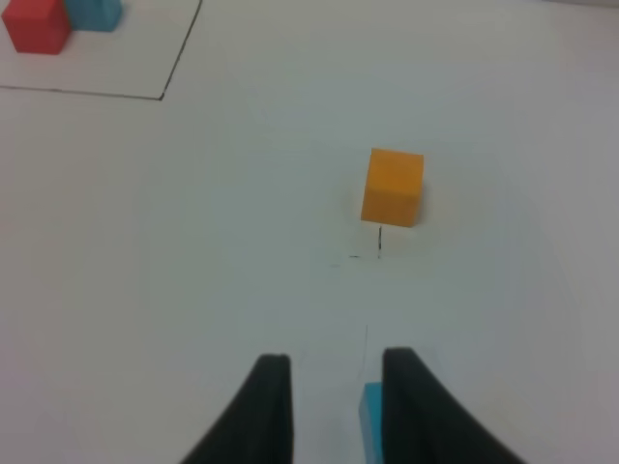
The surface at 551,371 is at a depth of 111 mm.
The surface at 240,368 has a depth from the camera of 374 mm.
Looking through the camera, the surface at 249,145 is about 499 mm away.
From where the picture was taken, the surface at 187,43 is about 589 mm away.
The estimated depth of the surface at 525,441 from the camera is 349 mm.
